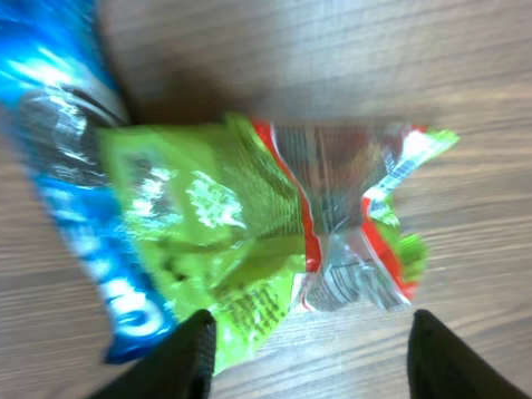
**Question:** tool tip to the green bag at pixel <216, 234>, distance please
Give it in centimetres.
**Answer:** 9.9

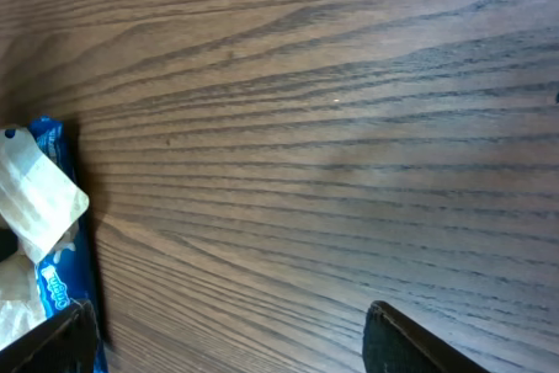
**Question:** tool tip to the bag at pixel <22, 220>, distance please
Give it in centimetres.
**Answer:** 21.1

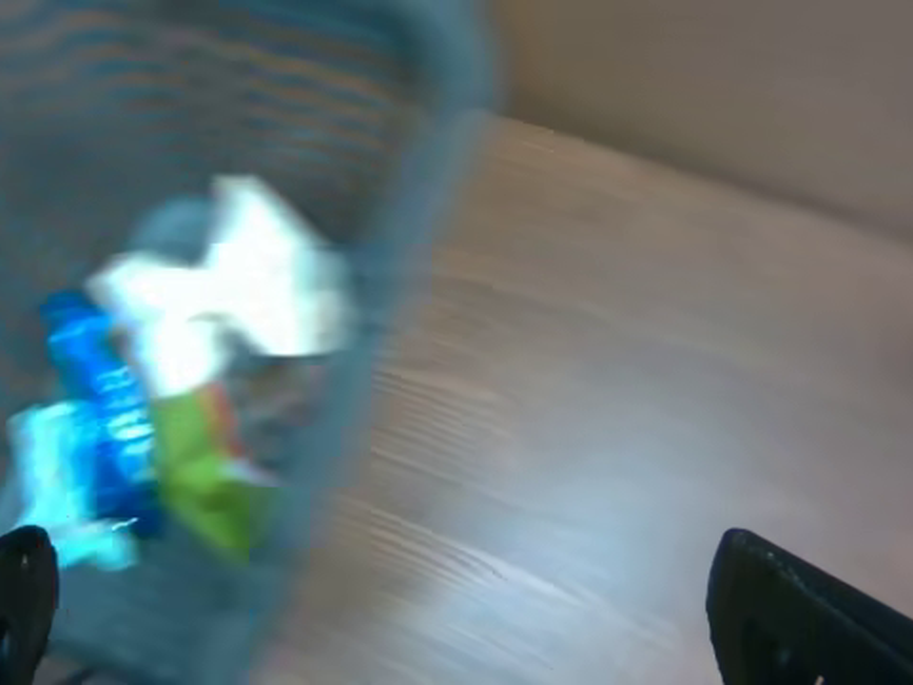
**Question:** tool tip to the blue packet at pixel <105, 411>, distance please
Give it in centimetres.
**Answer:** 40.2

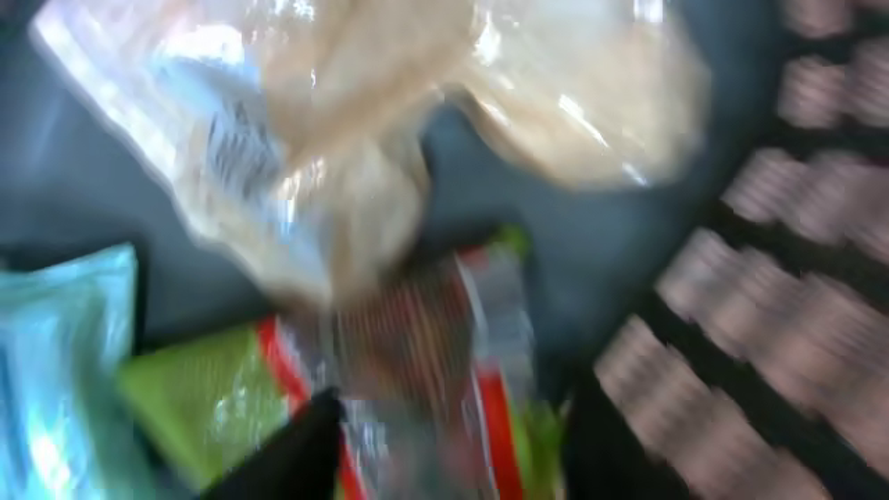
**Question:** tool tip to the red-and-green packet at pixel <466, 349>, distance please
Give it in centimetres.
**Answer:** 5.7

